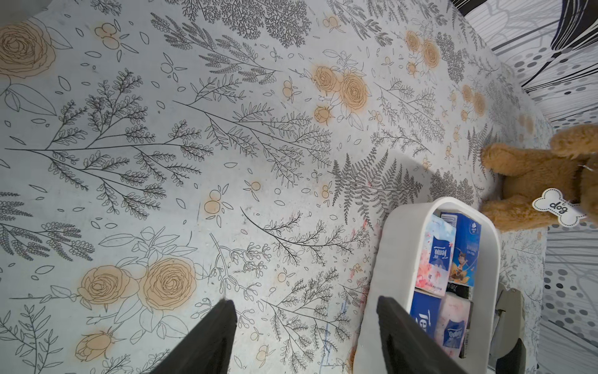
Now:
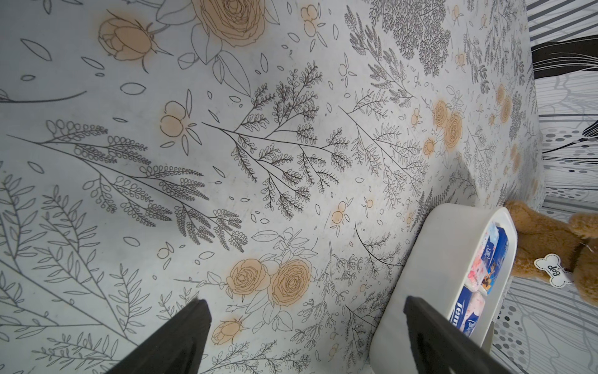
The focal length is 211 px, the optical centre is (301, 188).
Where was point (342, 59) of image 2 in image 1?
[163, 58]
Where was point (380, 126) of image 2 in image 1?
[239, 108]
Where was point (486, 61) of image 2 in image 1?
[374, 15]
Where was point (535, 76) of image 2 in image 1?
[462, 11]
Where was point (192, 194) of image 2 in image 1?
[10, 214]
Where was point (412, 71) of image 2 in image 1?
[264, 48]
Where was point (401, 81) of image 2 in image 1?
[252, 61]
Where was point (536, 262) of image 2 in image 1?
[535, 204]
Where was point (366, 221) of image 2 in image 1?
[257, 205]
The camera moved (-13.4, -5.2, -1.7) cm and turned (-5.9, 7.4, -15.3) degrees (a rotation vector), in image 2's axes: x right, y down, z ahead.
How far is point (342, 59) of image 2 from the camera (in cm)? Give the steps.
Same point in image 1: (163, 58)
Lens distortion: small, but non-square pixels can throw off triangulation
Estimated depth ≈ 16.3 cm
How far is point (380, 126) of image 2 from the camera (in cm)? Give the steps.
Same point in image 1: (239, 108)
Lens distortion: small
With the camera's turn undone = (239, 108) rotated by (5.9, -7.4, 15.3) degrees = (233, 59)
Parallax in x = 233 − 380 = -147 px
Pixels from centre = 233 − 301 = -68 px
Depth = (focal length × move right − pixels from centre × move ahead) / parallax = (211 × (-13.4) − (-68) × (-1.7)) / (-147) = (-2827.4 − 115.6) / (-147) = -2943 / (-147) = 20.0 cm
